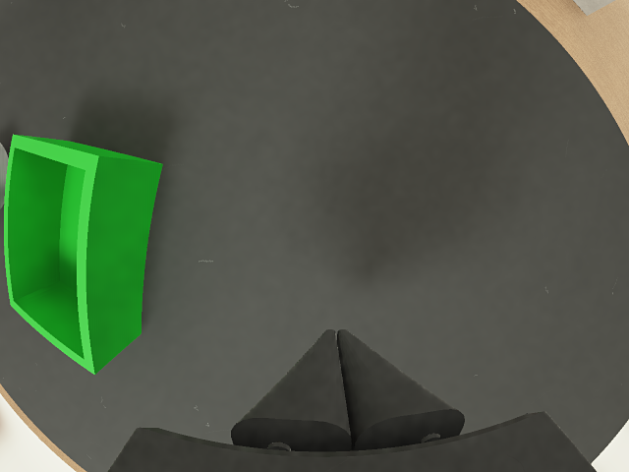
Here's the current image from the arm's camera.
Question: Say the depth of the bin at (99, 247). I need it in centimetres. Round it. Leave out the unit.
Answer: 11

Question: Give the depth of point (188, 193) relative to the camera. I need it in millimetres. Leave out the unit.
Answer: 147

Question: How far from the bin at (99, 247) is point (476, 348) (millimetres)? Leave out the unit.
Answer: 244

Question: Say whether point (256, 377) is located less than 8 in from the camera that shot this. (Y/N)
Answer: Y

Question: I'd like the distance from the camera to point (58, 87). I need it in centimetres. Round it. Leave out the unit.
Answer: 13

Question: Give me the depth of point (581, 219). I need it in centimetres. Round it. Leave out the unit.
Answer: 14

